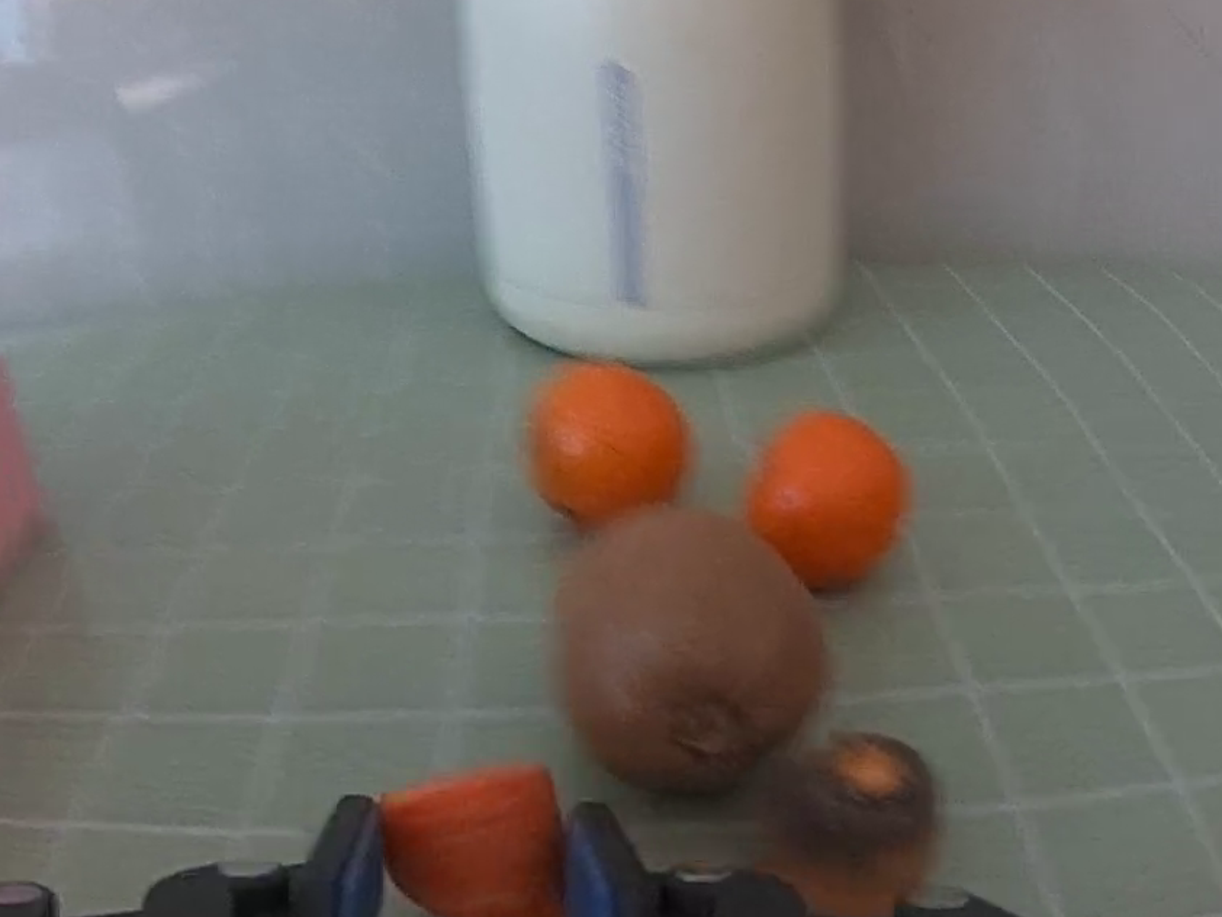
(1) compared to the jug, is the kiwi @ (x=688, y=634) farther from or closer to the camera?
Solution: Closer
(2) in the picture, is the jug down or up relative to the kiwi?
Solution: Up
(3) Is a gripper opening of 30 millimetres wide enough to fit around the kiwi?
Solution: No
